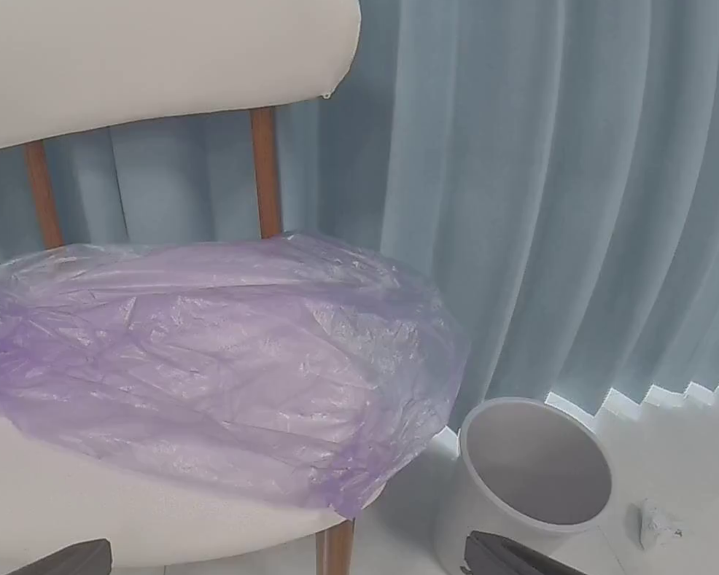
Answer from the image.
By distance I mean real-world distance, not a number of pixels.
Please estimate how far point (82, 264) lies from point (285, 144).
Answer: 277mm or so.
Please estimate how far point (0, 256) lies from point (57, 154).
Answer: 164mm or so.
Please estimate how far point (542, 298) lies from point (148, 316).
Answer: 665mm or so.
For this image, determine the depth of point (148, 316).
Answer: I'd say 225mm.
closer one? point (222, 119) / point (542, 298)
Answer: The closer one is point (222, 119).
Is point (285, 144) in excess of 330mm from the lens?
Answer: yes
